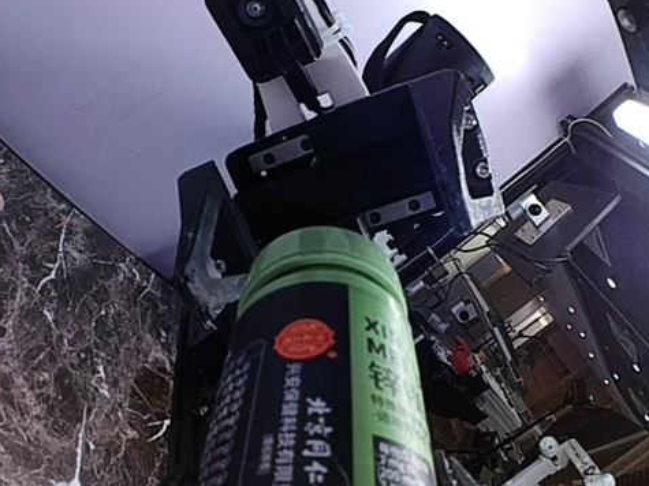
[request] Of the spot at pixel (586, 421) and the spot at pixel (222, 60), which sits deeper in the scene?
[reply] Farther: the spot at pixel (586, 421)
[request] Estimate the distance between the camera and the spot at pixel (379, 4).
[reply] About 25.5 inches from the camera.
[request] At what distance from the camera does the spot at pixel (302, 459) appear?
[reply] Its depth is about 2.8 inches.
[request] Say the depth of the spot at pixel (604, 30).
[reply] It's about 28.0 inches away.
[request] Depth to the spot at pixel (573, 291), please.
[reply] Its depth is about 236.0 inches.
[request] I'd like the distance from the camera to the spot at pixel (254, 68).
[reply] Around 7.5 inches.
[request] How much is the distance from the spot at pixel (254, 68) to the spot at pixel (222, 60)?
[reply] The distance is about 20.3 inches.
